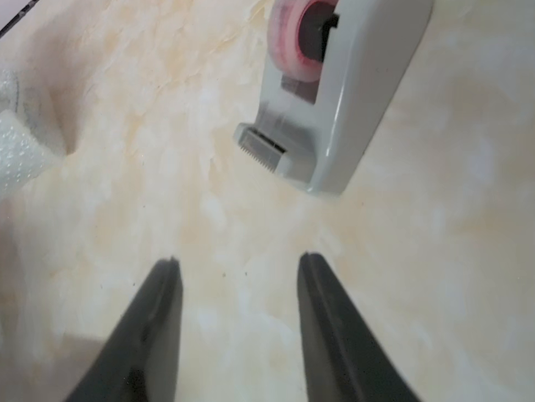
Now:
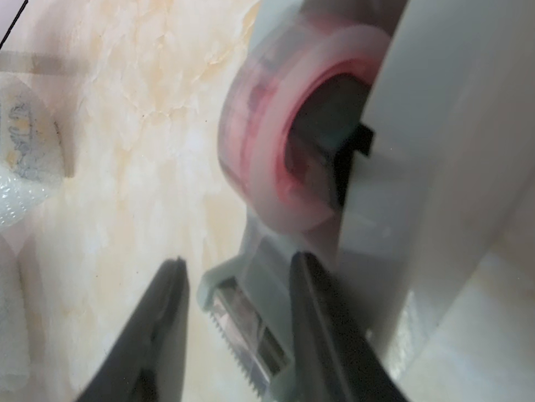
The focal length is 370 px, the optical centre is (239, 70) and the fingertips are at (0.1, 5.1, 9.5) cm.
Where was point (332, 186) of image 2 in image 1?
[319, 46]
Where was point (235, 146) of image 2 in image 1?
[275, 36]
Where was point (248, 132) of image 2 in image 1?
[281, 28]
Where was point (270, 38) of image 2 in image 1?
out of view
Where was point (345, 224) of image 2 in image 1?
[324, 68]
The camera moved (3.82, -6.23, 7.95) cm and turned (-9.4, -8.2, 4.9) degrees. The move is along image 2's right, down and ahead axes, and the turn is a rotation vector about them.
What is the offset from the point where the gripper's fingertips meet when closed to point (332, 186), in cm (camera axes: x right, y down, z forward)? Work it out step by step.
Match in image 1: (319, 46)
Lens distortion: small
Without the rotation = (319, 46) rotated by (9.4, 8.2, -4.9) degrees = (374, -28)
Disparity in y = -28 - 186 = -214 px
Pixels from centre = -28 - 70 = -98 px
Depth = (focal length × move down - pixels from centre × move ahead) / disparity = (370 × (-6.23) - (-98) × 7.95) / (-214) = (-2305.1 - (-779.1)) / (-214) = -1526 / (-214) = 7.1 cm
Right of the camera = (x - centre x) × depth / focal length = (332 - 239) × 7.1 / 370 = 1.8 cm
Down from the camera = (y - centre y) × depth / focal length = (186 - 70) × 7.1 / 370 = 2.2 cm
From the fingertips = (right, down, depth) - fingertips = (1.8, 2.2, 7.1) - (0.1, 5.1, 9.5) = (1.7, -2.9, -2.4) cm
If I closed now, would that point be between the fingertips? no
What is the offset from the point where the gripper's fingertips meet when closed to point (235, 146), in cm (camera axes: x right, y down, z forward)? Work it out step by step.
Match in image 1: (275, 36)
Lens distortion: small
Without the rotation = (275, 36) rotated by (9.4, 8.2, -4.9) degrees = (326, -34)
Disparity in y = -34 - 146 = -180 px
Pixels from centre = -34 - 70 = -104 px
Depth = (focal length × move down - pixels from centre × move ahead) / disparity = (370 × (-6.23) - (-104) × 7.95) / (-180) = (-2305.1 - (-826.8)) / (-180) = -1478.3 / (-180) = 8.2 cm
Right of the camera = (x - centre x) × depth / focal length = (235 - 239) × 8.2 / 370 = -0.1 cm
Down from the camera = (y - centre y) × depth / focal length = (146 - 70) × 8.2 / 370 = 1.7 cm
From the fingertips = (right, down, depth) - fingertips = (-0.1, 1.7, 8.2) - (0.1, 5.1, 9.5) = (-0.2, -3.4, -1.3) cm
If I closed now, would that point be between the fingertips? no
